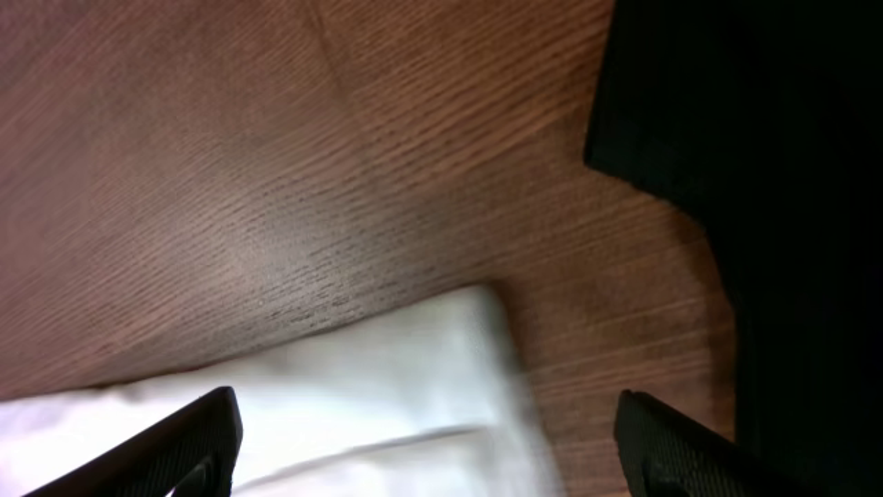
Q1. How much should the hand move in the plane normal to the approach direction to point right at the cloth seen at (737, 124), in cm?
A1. 8.3 centimeters right, then 5.1 centimeters up

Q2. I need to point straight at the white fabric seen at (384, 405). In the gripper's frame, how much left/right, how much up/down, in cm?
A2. 2.1 centimeters left, then 5.9 centimeters down

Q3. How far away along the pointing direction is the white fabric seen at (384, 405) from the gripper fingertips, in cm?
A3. 6.3 centimeters

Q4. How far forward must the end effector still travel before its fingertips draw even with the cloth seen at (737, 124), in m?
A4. 0.055 meters

